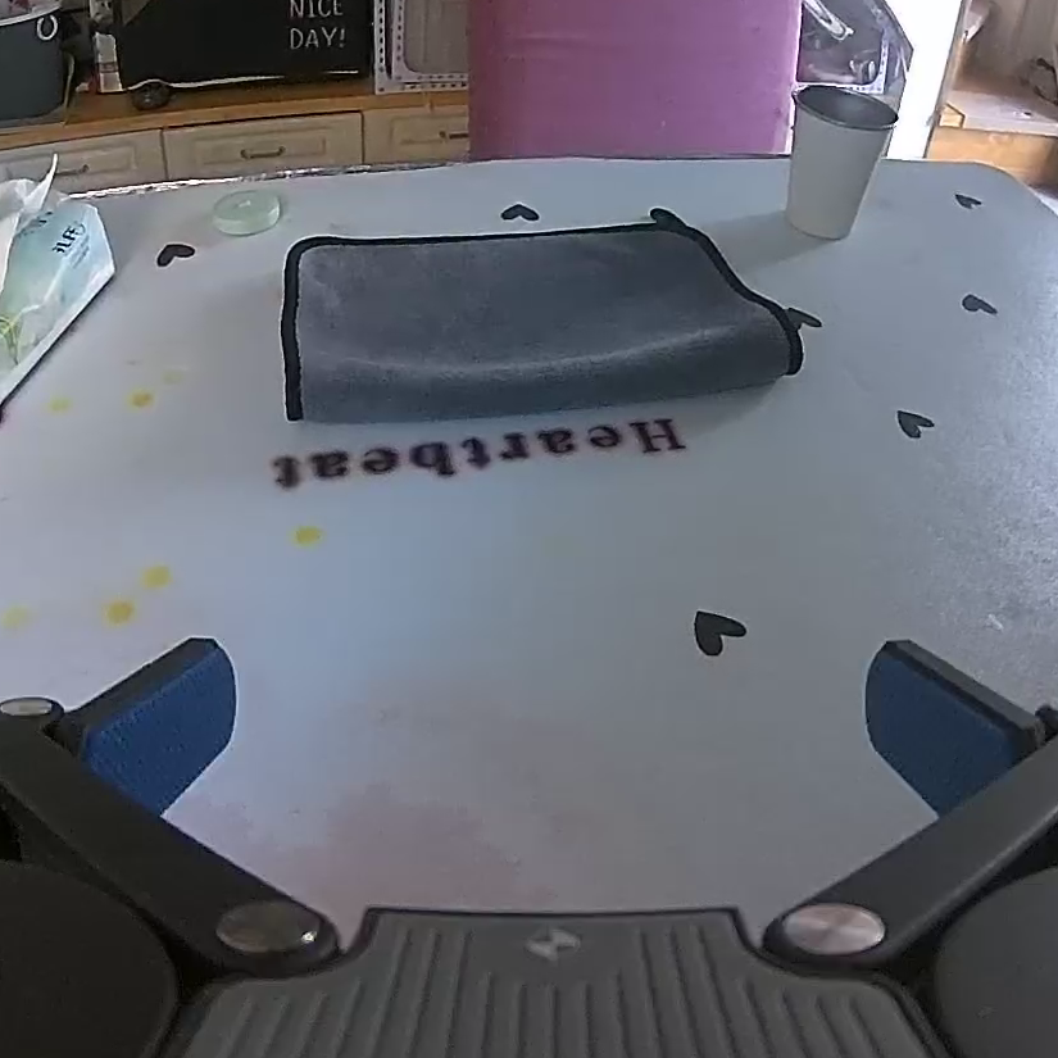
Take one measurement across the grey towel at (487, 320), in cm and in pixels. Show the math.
Actual span ≈ 29.2 cm
Edge pixels: (284, 337), (763, 298)
Span in pixels = √((763 − 284)² + (337 − 298)²) = 481 px
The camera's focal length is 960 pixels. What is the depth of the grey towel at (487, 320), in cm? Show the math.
Depth = focal length × actual span ÷ span in pixels = 960 × 29.2 ÷ 481 = 58.3 cm
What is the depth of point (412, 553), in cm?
44.3
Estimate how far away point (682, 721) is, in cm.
38.2
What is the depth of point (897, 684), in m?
0.129
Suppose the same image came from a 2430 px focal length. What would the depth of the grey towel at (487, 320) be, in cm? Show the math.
Depth = focal length × actual span ÷ span in pixels = 2430 × 29.2 ÷ 481 = 147.5 cm
